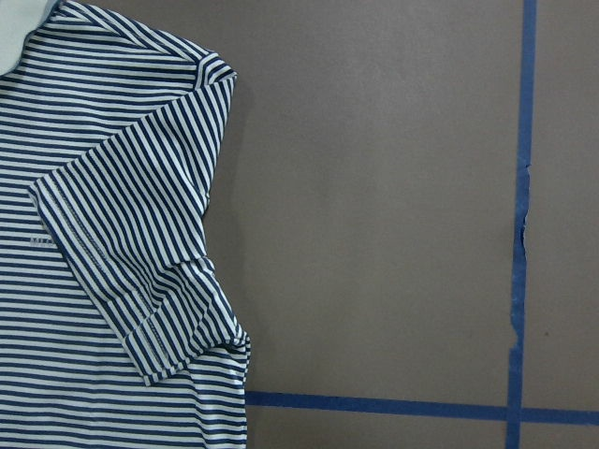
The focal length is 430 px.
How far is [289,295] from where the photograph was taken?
1.004 feet

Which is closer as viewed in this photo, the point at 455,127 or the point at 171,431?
the point at 171,431

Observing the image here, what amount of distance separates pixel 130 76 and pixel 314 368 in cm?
24.6

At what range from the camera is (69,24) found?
309 mm

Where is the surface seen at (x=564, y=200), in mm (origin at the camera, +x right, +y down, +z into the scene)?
(191, -16, 313)

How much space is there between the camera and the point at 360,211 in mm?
310

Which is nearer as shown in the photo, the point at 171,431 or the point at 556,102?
the point at 171,431

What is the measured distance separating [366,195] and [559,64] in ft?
0.575

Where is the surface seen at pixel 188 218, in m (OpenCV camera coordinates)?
(-0.076, -0.003, 0.292)

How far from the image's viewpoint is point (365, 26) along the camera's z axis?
1.048 ft

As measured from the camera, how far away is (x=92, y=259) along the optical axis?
29.8 cm

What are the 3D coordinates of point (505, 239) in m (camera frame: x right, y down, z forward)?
(0.147, 0.012, 0.311)

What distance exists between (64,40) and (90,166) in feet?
0.313

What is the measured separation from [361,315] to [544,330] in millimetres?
130

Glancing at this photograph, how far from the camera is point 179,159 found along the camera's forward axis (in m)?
0.300

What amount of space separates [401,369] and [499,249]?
0.110 m

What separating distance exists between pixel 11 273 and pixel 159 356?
0.118 m

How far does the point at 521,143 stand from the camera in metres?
0.315

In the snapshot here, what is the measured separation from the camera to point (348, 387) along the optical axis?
30.2 cm

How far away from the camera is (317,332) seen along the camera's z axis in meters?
0.304
